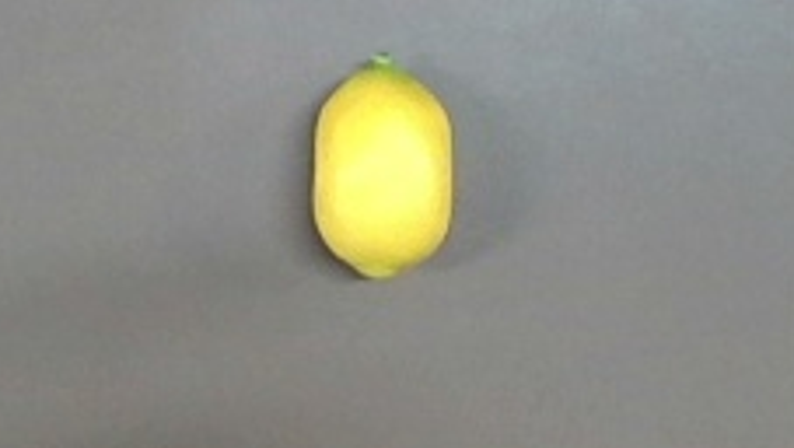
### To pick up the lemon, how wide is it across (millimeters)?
56 millimetres.

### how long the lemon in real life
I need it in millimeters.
92 millimetres.

